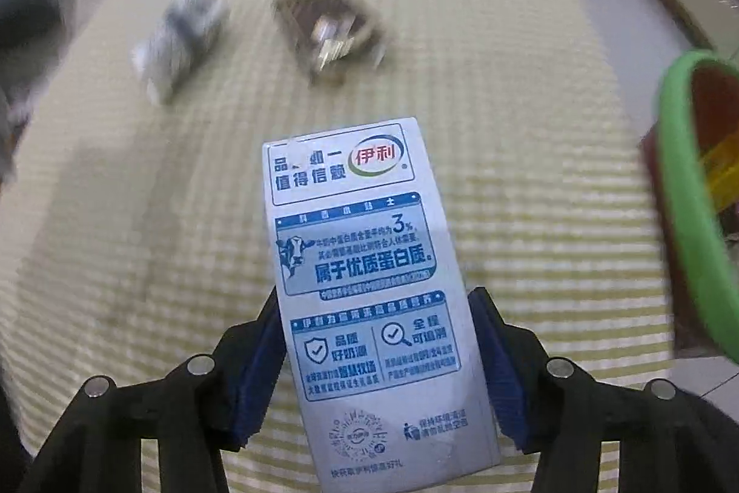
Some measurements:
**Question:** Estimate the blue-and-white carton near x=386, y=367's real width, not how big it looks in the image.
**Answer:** The width of the blue-and-white carton near x=386, y=367 is 1.9 in.

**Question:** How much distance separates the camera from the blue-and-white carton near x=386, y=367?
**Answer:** In this image, the depth of the blue-and-white carton near x=386, y=367 is roughly 3.5 in.

